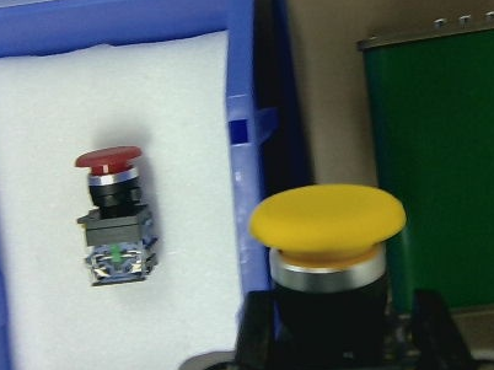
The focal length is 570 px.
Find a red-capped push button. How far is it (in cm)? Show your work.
Location: (111, 160)
Endpoints: (77, 166), (138, 156)
Size in pixels = √((138 − 77)² + (166 − 156)²) = 62 px
Real size ≈ 3.5 cm
Depth = focal length × real size / size in pixels = 570 × 3.5 / 62 = 32.2 cm
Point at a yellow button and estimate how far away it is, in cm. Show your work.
Location: (332, 221)
Endpoints: (251, 221), (404, 221)
Size in pixels = 404 − 251 = 153 px
Real size ≈ 3.9 cm
Depth = focal length × real size / size in pixels = 570 × 3.9 / 153 = 14.5 cm
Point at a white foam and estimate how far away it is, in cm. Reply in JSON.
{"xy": [151, 97], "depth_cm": 35.8}
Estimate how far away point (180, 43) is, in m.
0.35
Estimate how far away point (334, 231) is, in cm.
13.8
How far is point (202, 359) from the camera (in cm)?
12.0
